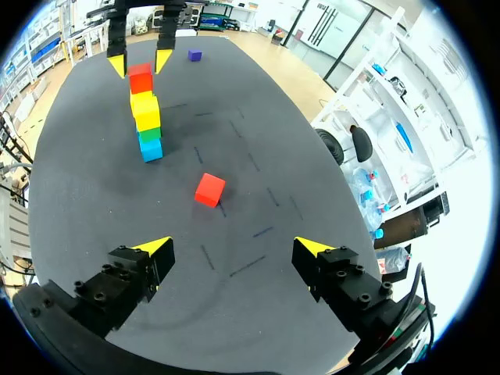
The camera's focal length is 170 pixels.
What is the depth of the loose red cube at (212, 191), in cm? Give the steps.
Real span ≈ 3.2 cm
Edges: (198, 185), (221, 195)
Apparent span = √((221 - 198)² + (195 - 185)²) = 25 px
Depth = focal length · real span / apparent span = 170 · 3.2 / 25 = 21.8 cm
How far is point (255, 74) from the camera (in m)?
0.41
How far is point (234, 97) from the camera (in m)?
0.34
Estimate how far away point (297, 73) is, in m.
2.13
